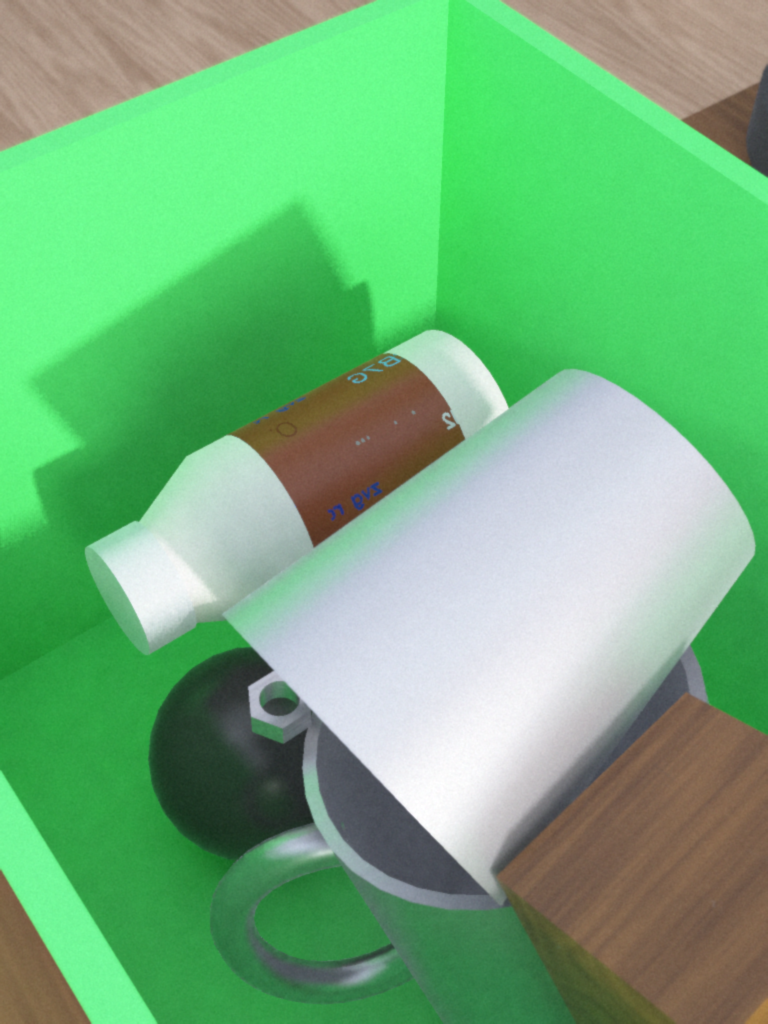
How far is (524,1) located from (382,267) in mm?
1973

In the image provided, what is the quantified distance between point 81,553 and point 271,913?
4.57 inches

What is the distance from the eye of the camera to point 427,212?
0.369 m

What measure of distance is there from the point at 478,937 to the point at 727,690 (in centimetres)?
15.6

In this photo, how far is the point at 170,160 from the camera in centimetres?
29.9

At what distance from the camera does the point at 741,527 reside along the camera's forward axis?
0.229m

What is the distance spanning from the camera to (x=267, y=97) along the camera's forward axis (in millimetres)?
305

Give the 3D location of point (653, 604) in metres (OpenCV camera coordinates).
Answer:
(0.047, 0.016, 0.220)

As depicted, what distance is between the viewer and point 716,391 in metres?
0.309

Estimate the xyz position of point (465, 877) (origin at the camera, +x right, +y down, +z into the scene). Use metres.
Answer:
(0.022, 0.099, 0.343)

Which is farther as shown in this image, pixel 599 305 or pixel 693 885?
pixel 599 305

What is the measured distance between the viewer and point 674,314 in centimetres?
30.8

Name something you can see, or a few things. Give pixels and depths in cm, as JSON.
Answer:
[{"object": "nut", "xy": [277, 724], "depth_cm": 26.9}, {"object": "cup", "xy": [508, 611], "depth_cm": 21.1}]

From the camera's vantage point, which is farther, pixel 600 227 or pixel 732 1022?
pixel 600 227

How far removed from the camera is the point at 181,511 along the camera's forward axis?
302mm

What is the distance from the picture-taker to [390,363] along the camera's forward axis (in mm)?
327

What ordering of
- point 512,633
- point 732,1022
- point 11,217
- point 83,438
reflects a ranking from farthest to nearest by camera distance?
point 83,438 → point 11,217 → point 512,633 → point 732,1022

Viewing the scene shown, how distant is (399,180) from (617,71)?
1826 mm
